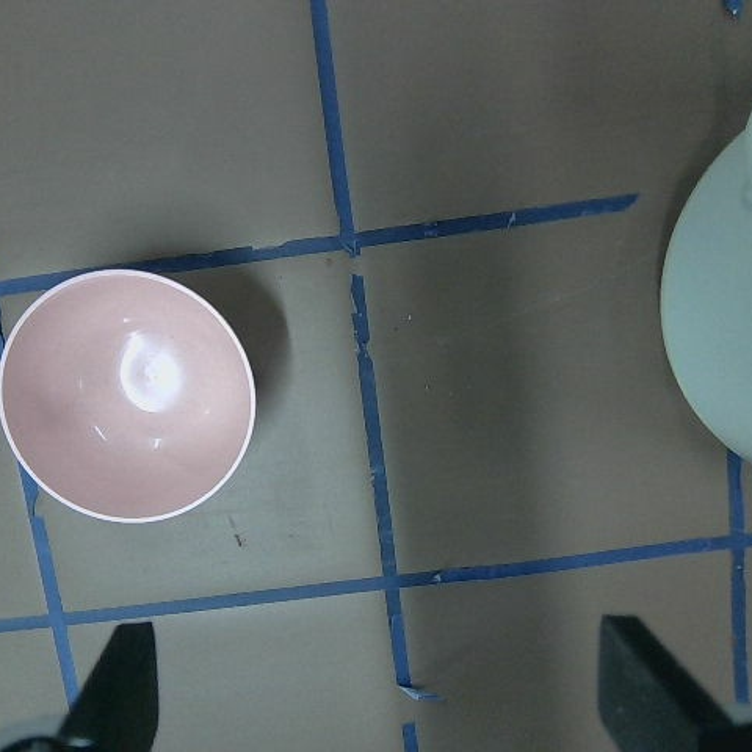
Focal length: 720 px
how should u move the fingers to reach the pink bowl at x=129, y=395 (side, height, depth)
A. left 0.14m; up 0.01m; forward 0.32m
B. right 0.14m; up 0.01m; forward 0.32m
A
